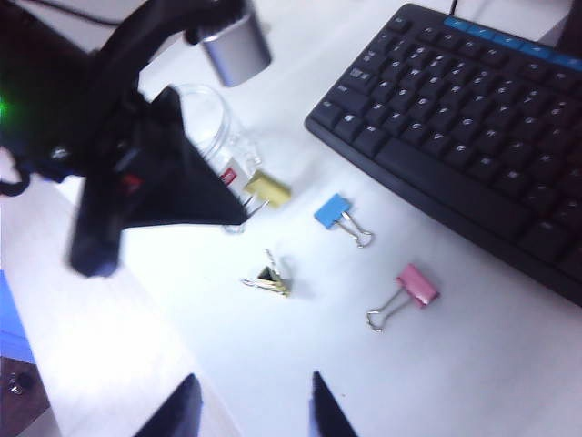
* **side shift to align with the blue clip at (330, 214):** 31 millimeters to the right.
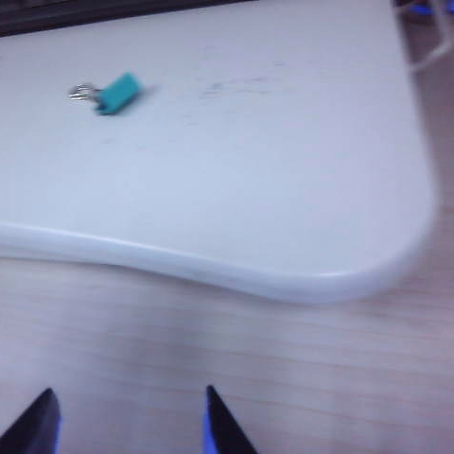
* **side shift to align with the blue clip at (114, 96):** 28 millimeters to the left.
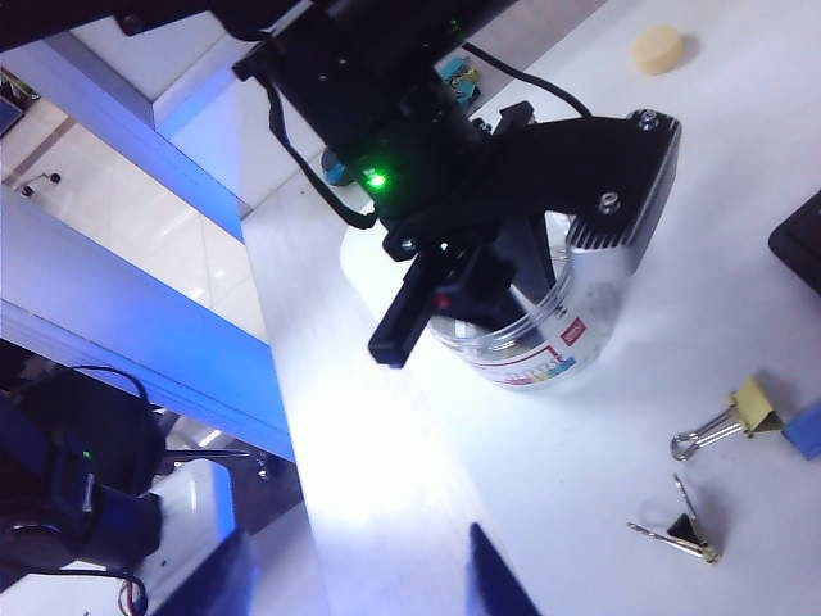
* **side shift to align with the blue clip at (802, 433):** 167 millimeters to the right.
